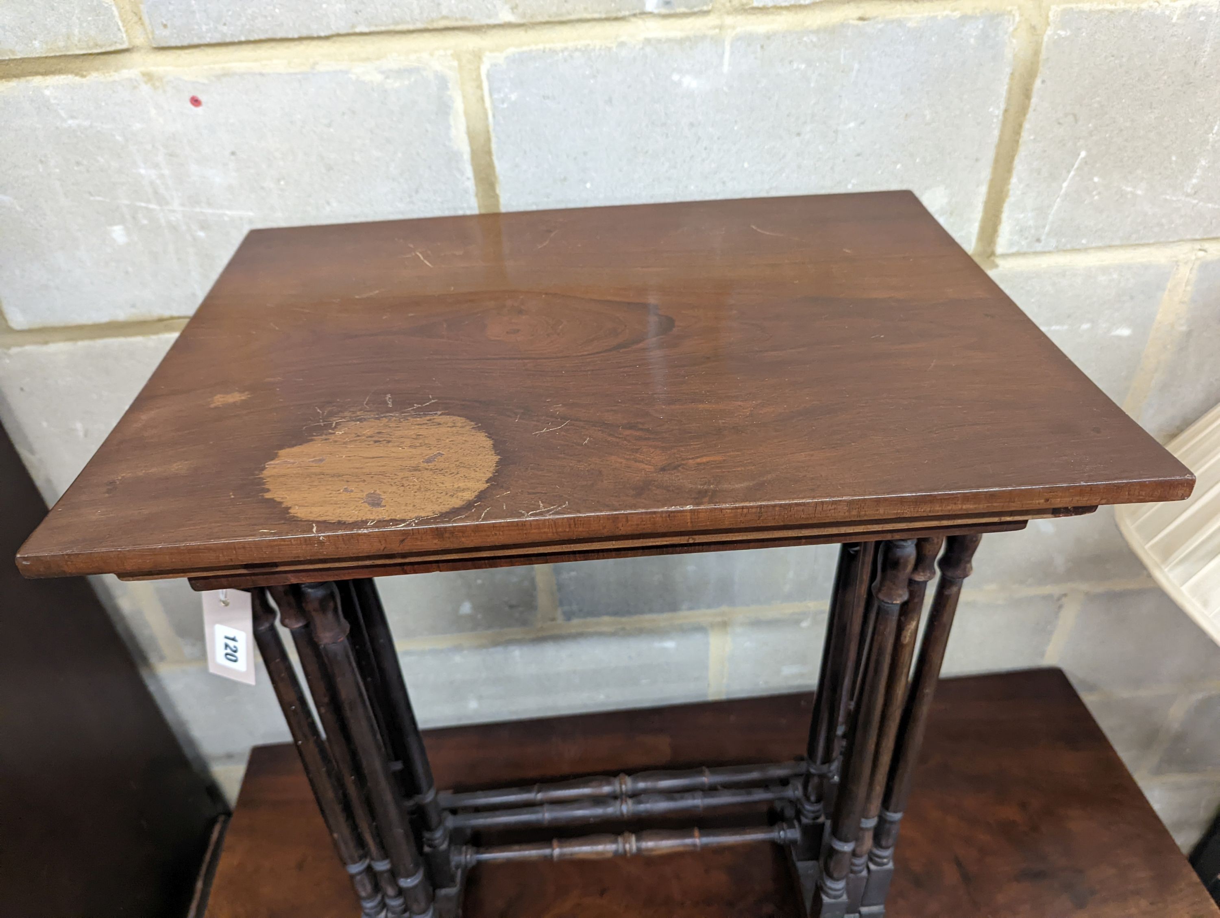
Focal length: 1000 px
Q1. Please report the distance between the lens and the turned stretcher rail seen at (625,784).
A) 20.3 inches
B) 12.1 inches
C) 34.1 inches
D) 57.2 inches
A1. C)

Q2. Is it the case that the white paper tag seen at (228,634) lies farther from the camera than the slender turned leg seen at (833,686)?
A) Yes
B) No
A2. B)

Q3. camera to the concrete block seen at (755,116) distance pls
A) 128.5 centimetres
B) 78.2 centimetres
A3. B)

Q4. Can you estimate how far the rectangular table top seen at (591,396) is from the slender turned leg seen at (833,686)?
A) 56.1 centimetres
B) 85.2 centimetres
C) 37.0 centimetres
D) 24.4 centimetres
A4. C)

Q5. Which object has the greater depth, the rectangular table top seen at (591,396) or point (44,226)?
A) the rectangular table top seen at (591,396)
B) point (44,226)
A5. B)

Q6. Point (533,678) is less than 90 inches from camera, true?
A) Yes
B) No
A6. A)

